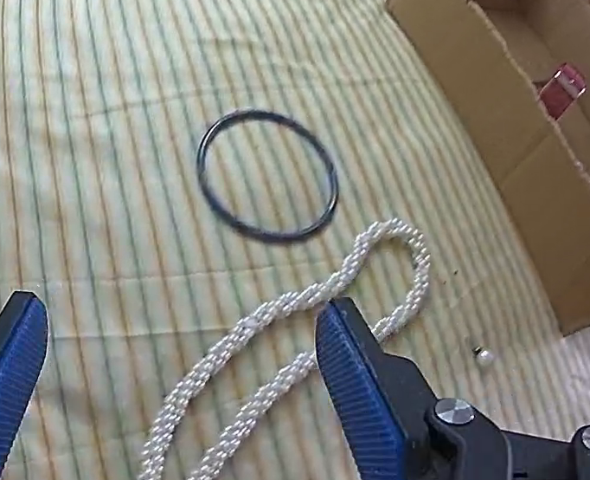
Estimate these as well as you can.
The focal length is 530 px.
Question: What distance is the spot at pixel x=148, y=310 from the camera at, in centimeters?
Answer: around 19.9 centimeters

Question: Judging by depth only, is the spot at pixel x=180, y=43 nearer to the viewer than the spot at pixel x=34, y=158? (Y/N)
Answer: N

Question: Determine whether the spot at pixel x=433, y=203 is positioned at a distance of less than 68 centimeters from the camera. (Y/N)
Answer: Y

Question: Tell me the distance from the viewpoint to the spot at pixel x=195, y=453. Answer in centimeters.
Answer: around 18.4 centimeters

